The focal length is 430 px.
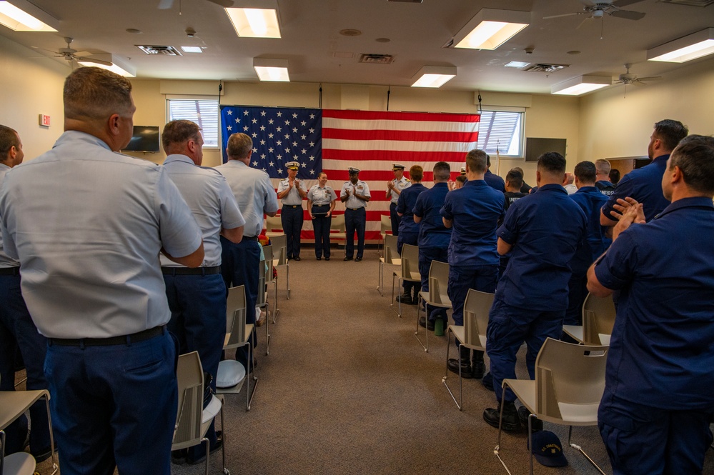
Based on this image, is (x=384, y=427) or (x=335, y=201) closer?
(x=384, y=427)

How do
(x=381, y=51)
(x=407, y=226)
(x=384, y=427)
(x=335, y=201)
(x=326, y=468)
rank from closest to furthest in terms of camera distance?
(x=326, y=468) < (x=384, y=427) < (x=407, y=226) < (x=381, y=51) < (x=335, y=201)

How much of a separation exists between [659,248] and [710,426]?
95.2 inches

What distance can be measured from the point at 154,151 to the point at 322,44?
4.91 m

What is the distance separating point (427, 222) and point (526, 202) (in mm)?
2096

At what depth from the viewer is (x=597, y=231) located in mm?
4199

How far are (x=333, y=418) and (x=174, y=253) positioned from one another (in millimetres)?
1950

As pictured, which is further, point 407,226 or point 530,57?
point 530,57

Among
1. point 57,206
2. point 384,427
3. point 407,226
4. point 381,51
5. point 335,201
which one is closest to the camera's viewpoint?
point 57,206

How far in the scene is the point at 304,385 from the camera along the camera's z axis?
340 cm

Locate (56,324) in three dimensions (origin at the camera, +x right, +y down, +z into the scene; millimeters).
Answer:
(-889, 258, 1274)

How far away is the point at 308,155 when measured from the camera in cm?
958

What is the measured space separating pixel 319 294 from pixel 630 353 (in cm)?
478

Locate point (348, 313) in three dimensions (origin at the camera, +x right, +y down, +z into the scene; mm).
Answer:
(-104, 930, 5234)

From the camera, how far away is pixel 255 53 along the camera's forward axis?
291 inches

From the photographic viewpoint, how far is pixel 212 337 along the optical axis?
2.37m

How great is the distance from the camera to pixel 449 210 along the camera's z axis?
3.79 m

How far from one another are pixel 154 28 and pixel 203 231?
5.26m

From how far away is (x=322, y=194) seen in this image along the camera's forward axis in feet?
28.0

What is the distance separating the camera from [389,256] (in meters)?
5.80

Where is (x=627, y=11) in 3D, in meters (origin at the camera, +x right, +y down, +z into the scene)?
(2.89, -2.41, 4.59)

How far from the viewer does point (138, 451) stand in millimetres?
1360
